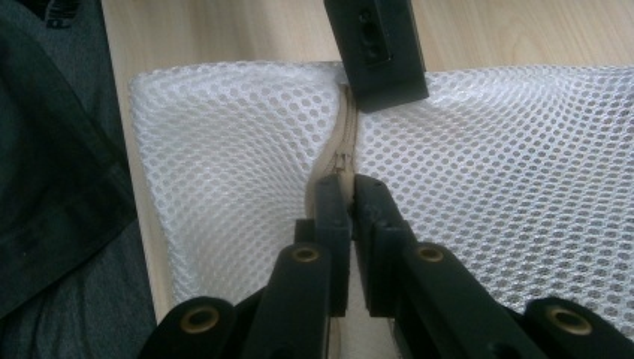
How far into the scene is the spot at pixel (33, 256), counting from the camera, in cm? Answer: approx. 19.4cm
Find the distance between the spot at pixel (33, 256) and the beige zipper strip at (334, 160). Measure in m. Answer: approx. 0.207m
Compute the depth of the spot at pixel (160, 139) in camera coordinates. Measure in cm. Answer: approx. 10.1cm
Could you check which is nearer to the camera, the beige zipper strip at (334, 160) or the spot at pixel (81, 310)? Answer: the beige zipper strip at (334, 160)
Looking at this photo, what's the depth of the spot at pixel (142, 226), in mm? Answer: approx. 158mm
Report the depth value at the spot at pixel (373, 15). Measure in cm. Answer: approx. 9.6cm
